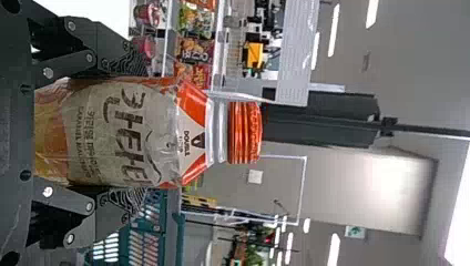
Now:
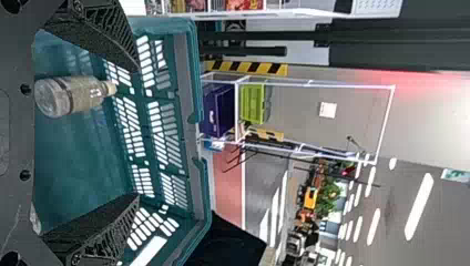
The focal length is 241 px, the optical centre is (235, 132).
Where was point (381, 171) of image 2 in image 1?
[298, 235]
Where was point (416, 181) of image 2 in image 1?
[326, 241]
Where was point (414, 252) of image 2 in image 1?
out of view
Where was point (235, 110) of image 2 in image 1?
hidden
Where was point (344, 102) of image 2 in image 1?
[269, 169]
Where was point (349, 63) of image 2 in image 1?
[275, 137]
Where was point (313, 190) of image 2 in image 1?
[236, 262]
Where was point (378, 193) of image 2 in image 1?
[297, 258]
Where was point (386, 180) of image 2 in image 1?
[303, 243]
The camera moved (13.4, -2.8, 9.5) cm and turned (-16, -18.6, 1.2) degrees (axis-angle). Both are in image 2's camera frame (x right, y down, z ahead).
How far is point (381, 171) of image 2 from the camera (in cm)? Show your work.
Match in image 1: (298, 235)
Lens distortion: small
Without the rotation = (298, 235) rotated by (16, 18.6, -1.2) degrees = (385, 169)
Shift in x = 385 − 381 = 4 px, too small to triangulate
Estimated depth ≈ 635.7 cm
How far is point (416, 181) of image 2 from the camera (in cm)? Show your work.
Match in image 1: (326, 241)
Lens distortion: small
Without the rotation = (326, 241) rotated by (16, 18.6, -1.2) degrees = (420, 177)
Shift in x = 420 − 416 = 4 px, too small to triangulate
Estimated depth ≈ 424.3 cm
